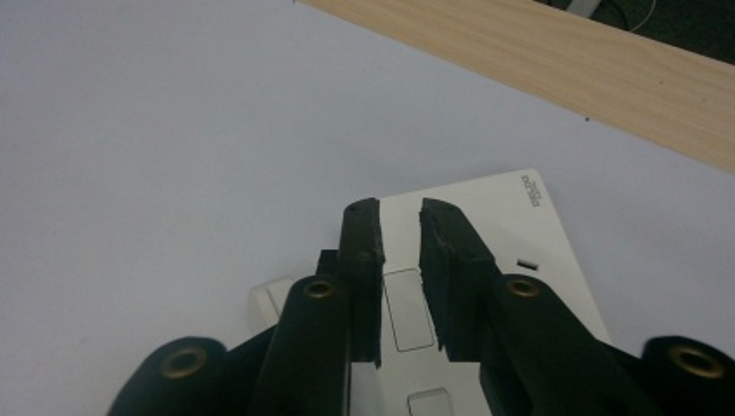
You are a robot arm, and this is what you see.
Query: I wonder if the white power strip at 538,236 is further away from the camera than the surface at 579,87.
1: Yes 2: No
Result: 2: No
Query: From the camera, how far is the surface at 33,91?
1: 0.95m 2: 0.48m 3: 0.24m 4: 1.90m
Result: 3: 0.24m
Query: how far away is the white power strip at 538,236 from the surface at 326,94
1: 0.14m 2: 0.09m
Result: 1: 0.14m
Query: Along the viewing direction, how far away is the surface at 503,78?
1: 0.24m 2: 0.14m 3: 0.41m 4: 0.08m
Result: 1: 0.24m
Query: Estimate depth: the surface at 326,94.
1: 0.22m 2: 0.13m
Result: 1: 0.22m
Query: Is the surface at 52,134 further back in the scene than the surface at 657,28?
1: Yes 2: No
Result: 2: No
